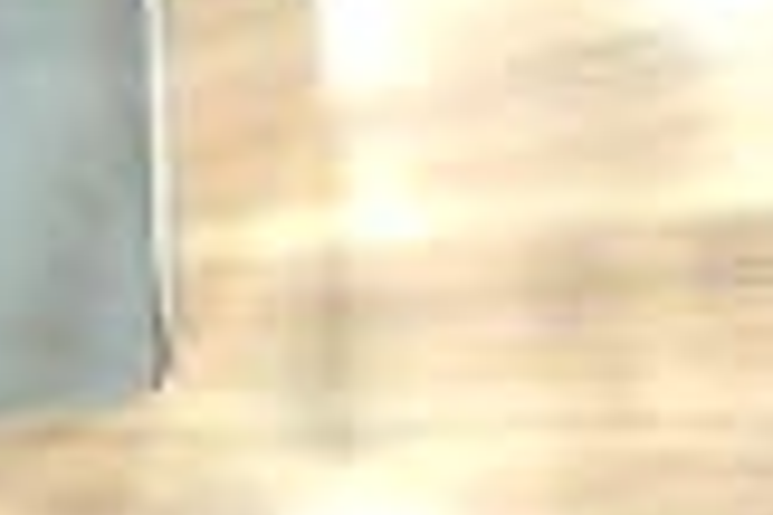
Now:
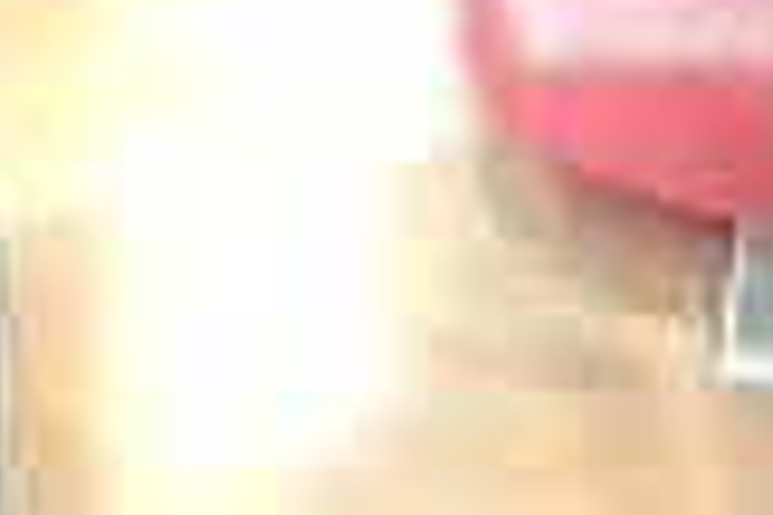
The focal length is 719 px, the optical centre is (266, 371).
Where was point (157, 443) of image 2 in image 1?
out of view
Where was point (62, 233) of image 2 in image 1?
out of view
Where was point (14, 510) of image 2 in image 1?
out of view
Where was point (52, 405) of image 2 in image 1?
out of view
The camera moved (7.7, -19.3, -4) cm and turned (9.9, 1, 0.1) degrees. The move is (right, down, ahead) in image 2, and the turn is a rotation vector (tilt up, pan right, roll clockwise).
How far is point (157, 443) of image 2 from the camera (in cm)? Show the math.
Match in image 1: out of view, so can't triangulate
Depth by eye: about 26.1 cm
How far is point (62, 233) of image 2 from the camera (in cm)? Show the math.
Match in image 1: out of view, so can't triangulate
Depth by eye: about 29.3 cm
